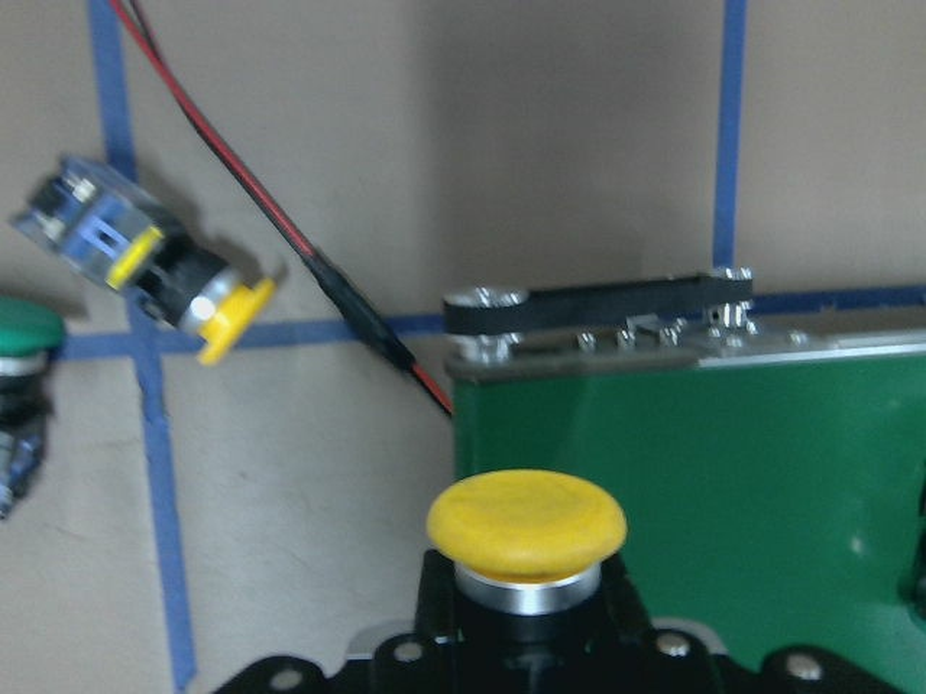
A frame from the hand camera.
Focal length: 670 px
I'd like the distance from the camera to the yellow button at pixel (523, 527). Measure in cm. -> In this image, the depth of the yellow button at pixel (523, 527) is roughly 12.1 centimeters.
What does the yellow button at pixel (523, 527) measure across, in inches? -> The real width of the yellow button at pixel (523, 527) is roughly 1.5 inches.
